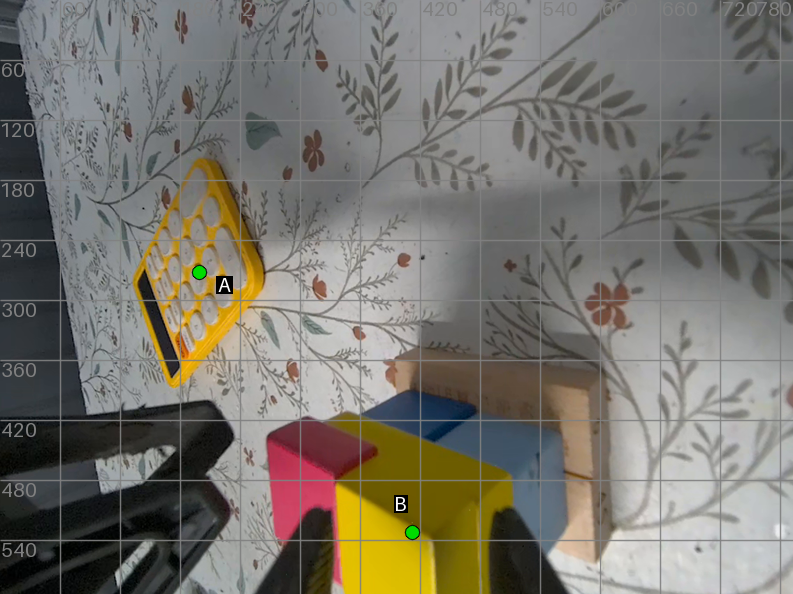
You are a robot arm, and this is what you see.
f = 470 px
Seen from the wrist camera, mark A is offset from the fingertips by one hundred twenty-four millimetres to the left.
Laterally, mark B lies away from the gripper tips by one millimetre to the right.
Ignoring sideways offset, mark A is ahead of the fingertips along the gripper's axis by one hundred ninety millimetres.
